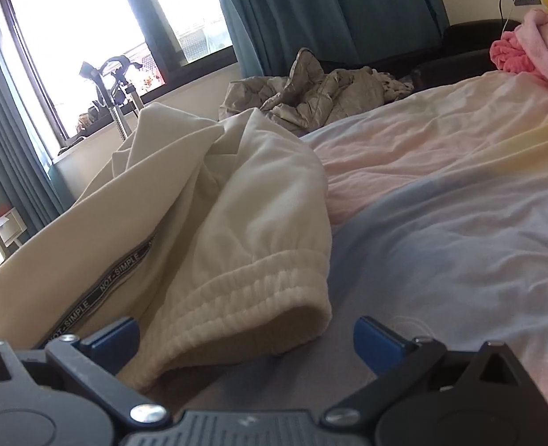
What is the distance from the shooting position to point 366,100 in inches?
43.01

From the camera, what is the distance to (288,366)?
0.18 meters

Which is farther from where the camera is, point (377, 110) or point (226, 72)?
point (226, 72)

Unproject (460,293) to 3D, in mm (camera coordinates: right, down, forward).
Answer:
(114, 41, 175)

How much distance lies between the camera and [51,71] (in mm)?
1526

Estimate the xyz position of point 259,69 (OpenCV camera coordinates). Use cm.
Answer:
(-5.6, -71.0, 141.4)

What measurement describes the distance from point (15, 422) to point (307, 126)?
1.15 m

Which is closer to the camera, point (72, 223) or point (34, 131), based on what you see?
point (72, 223)

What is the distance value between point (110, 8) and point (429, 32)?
1.80 meters

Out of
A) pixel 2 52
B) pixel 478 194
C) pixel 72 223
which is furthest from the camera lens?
pixel 2 52

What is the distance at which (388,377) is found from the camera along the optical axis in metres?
0.07

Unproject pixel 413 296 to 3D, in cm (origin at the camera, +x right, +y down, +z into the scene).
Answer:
(8.8, 4.5, 19.1)

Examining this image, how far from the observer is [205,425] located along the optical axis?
1.99 inches

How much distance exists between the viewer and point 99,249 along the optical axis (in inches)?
7.03

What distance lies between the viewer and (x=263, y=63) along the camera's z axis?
1410 millimetres

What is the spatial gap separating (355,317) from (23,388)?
18.4 centimetres

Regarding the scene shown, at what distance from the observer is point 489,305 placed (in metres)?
0.16

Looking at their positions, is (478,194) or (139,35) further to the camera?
(139,35)

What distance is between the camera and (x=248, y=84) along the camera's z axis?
131.2 cm

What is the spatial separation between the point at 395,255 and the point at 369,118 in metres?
0.37

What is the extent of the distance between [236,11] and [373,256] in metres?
1.47

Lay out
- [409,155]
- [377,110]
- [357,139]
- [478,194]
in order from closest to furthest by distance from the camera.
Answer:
[478,194], [409,155], [357,139], [377,110]

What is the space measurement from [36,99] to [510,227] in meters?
2.18
